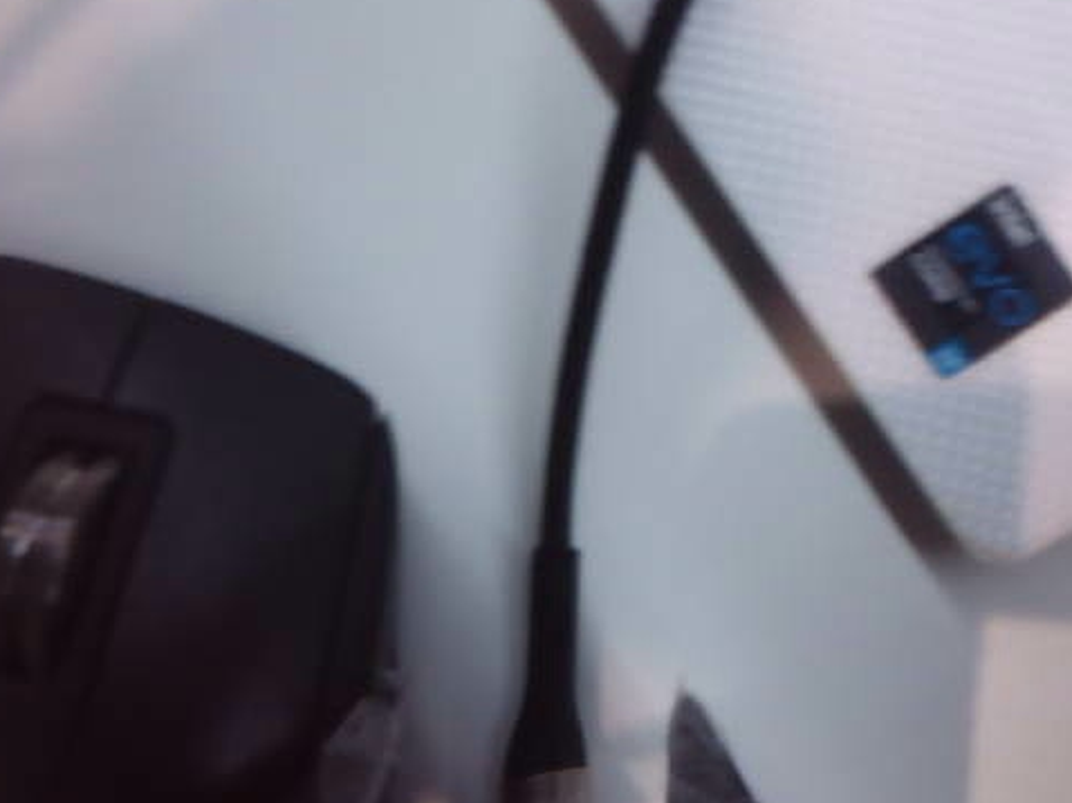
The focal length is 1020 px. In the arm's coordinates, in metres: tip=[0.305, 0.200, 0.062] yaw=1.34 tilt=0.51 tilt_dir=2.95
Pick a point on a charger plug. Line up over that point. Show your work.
Charger plug: pixel (543, 725)
Going straight down, the gripper lands at: (555, 632)
Gap right in the image ≈ -0.001 m
Gap up in the image ≈ -0.009 m
Image right, in the arm's axes = (cos(yaw), sin(yaw)) = (cos(1.34), sin(1.34)) = (0.229, 0.973)
Image up, in the arm's axes = (-sin(yaw), cos(yaw)) = (-0.973, 0.229)
Move = gap right * image right + gap up * image up = -0.001 * (0.229, 0.973) + (-0.009) * (-0.973, 0.229) = (0.009, -0.003) m
New position = tip + move = (0.305, 0.200) + (0.009, -0.003) = (0.314, 0.197) m
Length of the move = sqrt(0.009^2 + (-0.003)^2) = 0.009 m
Lined up to begin with (within 0.02 m)? 0.009 < 0.02, so yes
